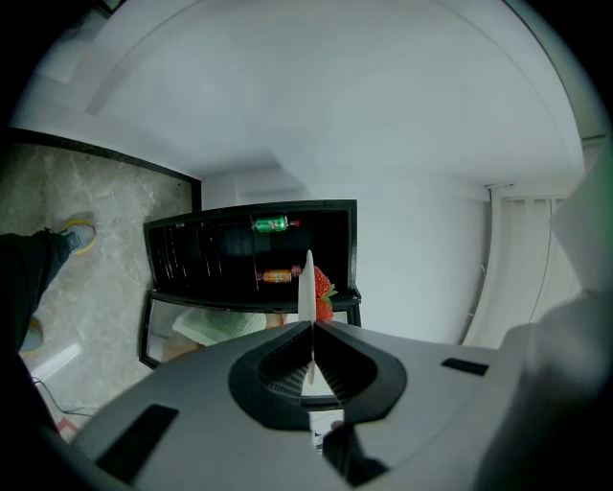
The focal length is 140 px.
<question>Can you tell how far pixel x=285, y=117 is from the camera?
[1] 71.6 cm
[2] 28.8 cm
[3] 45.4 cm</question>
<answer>3</answer>
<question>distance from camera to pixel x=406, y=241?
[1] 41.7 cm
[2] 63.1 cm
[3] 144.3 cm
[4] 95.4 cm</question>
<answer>4</answer>
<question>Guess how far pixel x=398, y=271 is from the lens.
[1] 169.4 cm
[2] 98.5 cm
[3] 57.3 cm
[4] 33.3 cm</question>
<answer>2</answer>
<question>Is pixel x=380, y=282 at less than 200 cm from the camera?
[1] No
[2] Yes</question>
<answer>2</answer>
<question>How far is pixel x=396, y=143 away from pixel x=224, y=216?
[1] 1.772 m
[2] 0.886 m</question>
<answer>2</answer>
